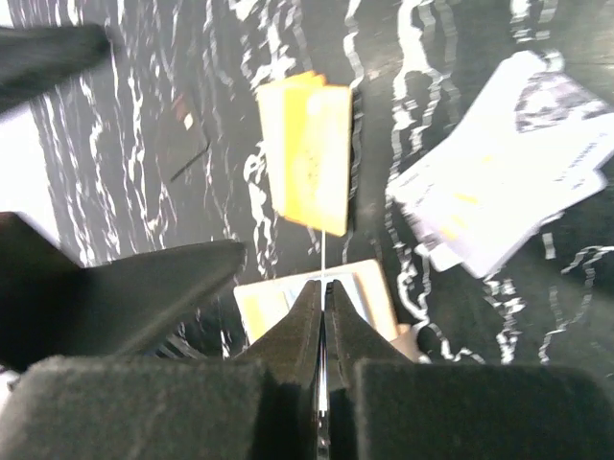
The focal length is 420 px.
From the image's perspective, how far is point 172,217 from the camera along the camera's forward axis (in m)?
0.422

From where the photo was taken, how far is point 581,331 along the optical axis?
0.172m

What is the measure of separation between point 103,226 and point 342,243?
0.429 m

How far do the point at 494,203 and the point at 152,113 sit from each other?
1.096ft

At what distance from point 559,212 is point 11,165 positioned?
2.605 ft

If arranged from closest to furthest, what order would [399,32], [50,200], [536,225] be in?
[536,225] → [399,32] → [50,200]

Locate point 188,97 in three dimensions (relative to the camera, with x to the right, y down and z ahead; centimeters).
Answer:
(-9.8, -11.1, 35.2)

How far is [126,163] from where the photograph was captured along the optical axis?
0.472m

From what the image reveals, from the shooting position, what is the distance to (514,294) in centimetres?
19.0

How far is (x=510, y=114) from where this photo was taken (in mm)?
171

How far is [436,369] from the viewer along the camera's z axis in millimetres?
32

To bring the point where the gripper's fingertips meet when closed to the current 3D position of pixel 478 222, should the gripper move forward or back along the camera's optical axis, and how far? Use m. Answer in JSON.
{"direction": "forward", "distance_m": 0.043}

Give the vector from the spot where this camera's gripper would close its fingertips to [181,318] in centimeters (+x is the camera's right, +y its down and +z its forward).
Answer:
(-5.1, 1.1, 0.1)

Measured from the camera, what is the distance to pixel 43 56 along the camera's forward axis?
9.1cm

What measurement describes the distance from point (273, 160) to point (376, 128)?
88mm

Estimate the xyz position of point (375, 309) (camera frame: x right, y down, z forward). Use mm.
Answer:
(41, 47, 247)

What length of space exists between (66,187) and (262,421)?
71.4 cm

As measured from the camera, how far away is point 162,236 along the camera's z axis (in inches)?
17.64

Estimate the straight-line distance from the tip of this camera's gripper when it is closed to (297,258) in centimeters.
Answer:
14.9

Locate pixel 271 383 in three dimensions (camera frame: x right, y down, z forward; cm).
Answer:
(-0.3, 1.5, 4.0)

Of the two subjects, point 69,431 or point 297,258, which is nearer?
point 69,431

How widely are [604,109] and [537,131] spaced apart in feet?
0.078

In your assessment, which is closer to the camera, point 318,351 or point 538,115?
point 318,351

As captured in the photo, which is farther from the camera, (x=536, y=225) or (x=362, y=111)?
(x=362, y=111)

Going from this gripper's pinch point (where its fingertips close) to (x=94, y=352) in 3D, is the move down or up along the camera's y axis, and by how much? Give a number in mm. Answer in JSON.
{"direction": "down", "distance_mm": 22}

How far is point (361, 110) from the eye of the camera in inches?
9.06

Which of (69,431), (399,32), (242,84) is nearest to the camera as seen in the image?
(69,431)
